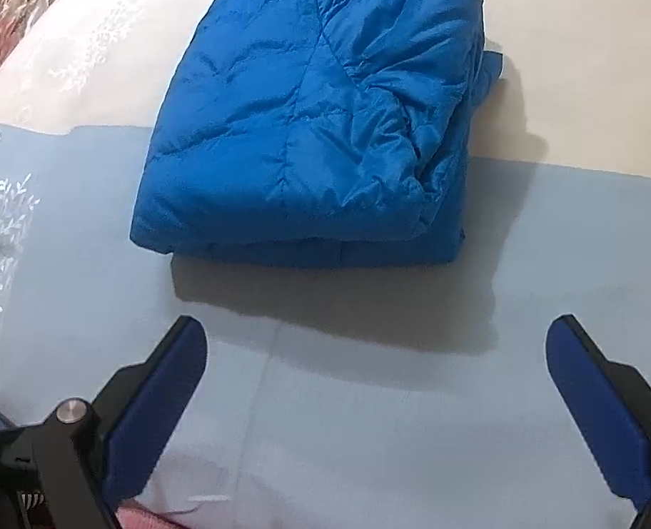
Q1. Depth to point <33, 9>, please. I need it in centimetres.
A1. 130.9cm

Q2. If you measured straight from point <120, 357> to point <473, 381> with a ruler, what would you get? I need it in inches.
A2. 10.3in

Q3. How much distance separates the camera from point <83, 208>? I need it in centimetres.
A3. 39.4cm

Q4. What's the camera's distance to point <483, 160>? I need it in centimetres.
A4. 30.4cm

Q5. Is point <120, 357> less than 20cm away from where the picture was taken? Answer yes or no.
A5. No

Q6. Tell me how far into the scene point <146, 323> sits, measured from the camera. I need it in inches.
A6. 12.9in

